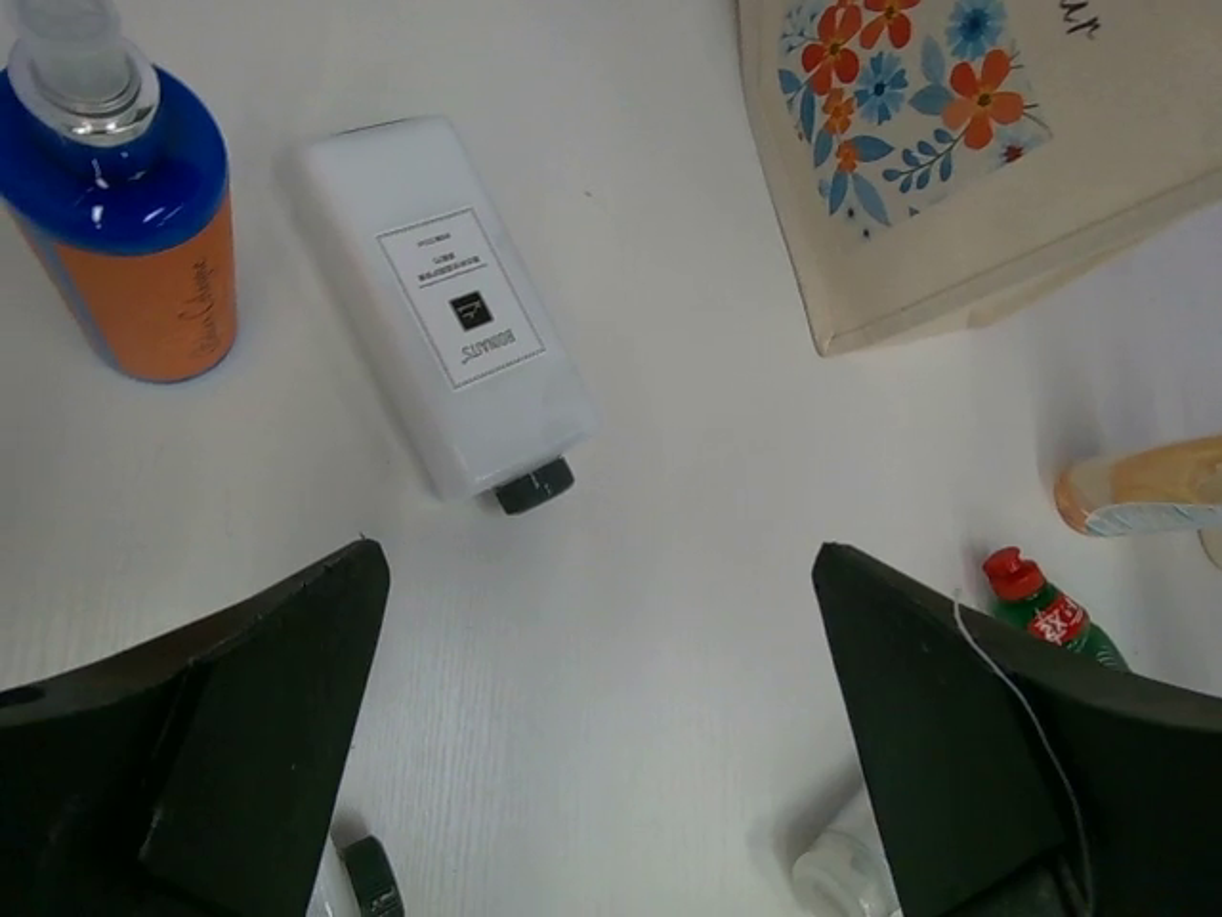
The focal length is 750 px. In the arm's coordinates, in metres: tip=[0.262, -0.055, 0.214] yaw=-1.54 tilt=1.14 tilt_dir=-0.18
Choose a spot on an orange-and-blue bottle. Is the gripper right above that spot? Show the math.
Orange-and-blue bottle: pixel (125, 220)
Where the gripper would land: (411, 602)
Error right in the picture ≈ -0.102 m
Error up in the picture ≈ 0.085 m
Picture right, in the arm's axes = (cos(yaw), sin(yaw)) = (cos(-1.54), sin(-1.54)) = (0.031, -1.000)
Picture up, in the arm's axes = (-sin(yaw), cos(yaw)) = (1.000, 0.031)
Move = error right × picture right + error up × picture up = -0.102 × (0.031, -1.000) + 0.085 × (1.000, 0.031) = (0.082, 0.105) m
Goal = tip + move = (0.262, -0.055) + (0.082, 0.105) = (0.344, 0.050) m
Distance to move = √(0.082² + 0.105²) = 0.133 m
Lined up (within 0.02 m)? 0.133 ≥ 0.02, so no
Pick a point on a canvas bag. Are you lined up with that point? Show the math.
Canvas bag: pixel (955, 172)
Where the gripper would land: (411, 602)
Error right in the picture ≈ 0.232 m
Error up in the picture ≈ 0.214 m
Picture right, in the arm's axes = (cos(yaw), sin(yaw)) = (cos(-1.54), sin(-1.54)) = (0.031, -1.000)
Picture up, in the arm's axes = (-sin(yaw), cos(yaw)) = (1.000, 0.031)
Move = error right × picture right + error up × picture up = 0.232 × (0.031, -1.000) + 0.214 × (1.000, 0.031) = (0.221, -0.225) m
Goal = tip + move = (0.262, -0.055) + (0.221, -0.225) = (0.483, -0.280) m
Distance to move = √(0.221² + (-0.225)²) = 0.315 m
Lined up (within 0.02 m)? 0.315 ≥ 0.02, so no
